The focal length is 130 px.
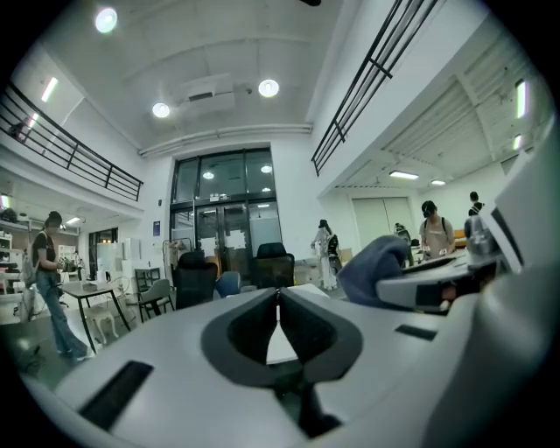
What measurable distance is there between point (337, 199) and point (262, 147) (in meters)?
3.095

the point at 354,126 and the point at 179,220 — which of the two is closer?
the point at 354,126

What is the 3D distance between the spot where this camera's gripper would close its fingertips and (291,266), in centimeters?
146.9

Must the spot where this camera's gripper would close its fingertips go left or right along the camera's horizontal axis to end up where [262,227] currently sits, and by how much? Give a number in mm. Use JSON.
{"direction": "left", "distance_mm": 482}

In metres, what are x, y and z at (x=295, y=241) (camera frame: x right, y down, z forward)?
(0.470, 0.464, 3.594)

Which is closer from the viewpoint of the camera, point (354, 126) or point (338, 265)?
point (354, 126)

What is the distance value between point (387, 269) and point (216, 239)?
400.8 cm

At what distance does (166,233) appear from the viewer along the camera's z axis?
10.884ft

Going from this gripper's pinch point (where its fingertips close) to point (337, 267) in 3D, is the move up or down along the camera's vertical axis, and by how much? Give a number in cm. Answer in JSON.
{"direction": "down", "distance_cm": 86.8}

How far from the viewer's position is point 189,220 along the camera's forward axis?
11.989 feet

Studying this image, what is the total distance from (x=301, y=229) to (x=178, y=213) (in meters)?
3.874

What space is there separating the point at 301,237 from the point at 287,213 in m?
0.773

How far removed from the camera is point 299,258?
3.508 meters

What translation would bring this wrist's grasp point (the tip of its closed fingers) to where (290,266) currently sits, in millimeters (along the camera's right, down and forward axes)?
(131, 441, 1391)

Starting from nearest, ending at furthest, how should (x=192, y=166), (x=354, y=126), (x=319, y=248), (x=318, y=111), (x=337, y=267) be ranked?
(x=354, y=126)
(x=337, y=267)
(x=319, y=248)
(x=318, y=111)
(x=192, y=166)

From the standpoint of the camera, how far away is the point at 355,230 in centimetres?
378.9

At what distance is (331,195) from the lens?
12.830ft

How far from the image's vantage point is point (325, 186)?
325.8cm

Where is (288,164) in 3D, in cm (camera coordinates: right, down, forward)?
(31.9, -188.0, 395.6)

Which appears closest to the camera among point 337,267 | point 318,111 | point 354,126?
point 354,126

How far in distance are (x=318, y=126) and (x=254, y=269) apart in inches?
170.59

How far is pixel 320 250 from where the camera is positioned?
276.1cm

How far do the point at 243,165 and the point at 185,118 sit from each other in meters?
2.631

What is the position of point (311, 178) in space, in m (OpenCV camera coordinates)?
(1.024, -1.419, 3.934)

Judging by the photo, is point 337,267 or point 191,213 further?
point 191,213

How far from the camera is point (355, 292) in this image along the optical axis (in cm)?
14.9

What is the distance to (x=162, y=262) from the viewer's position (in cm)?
305.8
